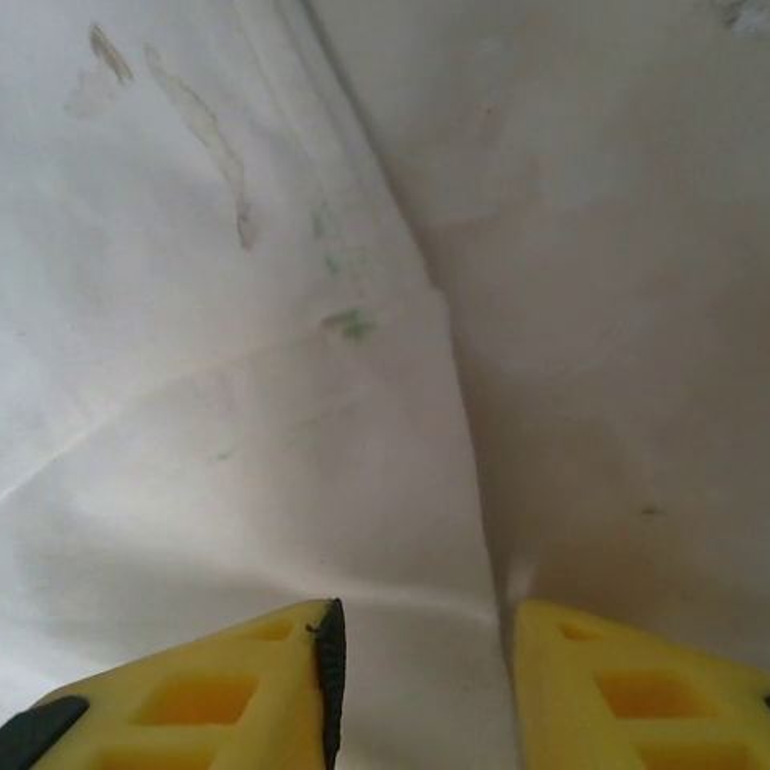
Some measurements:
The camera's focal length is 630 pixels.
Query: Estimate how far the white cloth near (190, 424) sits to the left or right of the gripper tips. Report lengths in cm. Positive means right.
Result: -4.2
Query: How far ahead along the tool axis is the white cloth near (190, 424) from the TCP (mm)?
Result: 30
